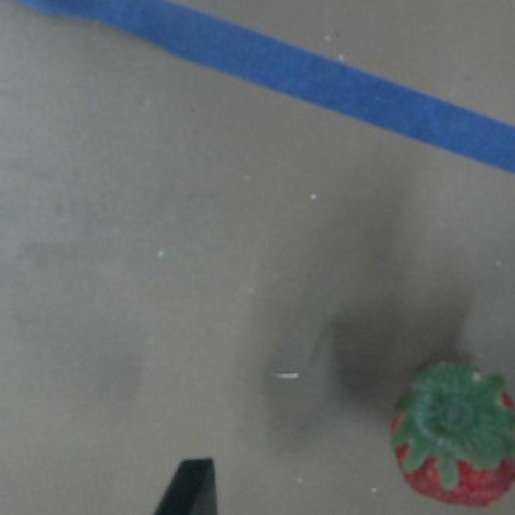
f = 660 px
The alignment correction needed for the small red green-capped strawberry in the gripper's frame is 1.6 cm to the right and 1.4 cm up.
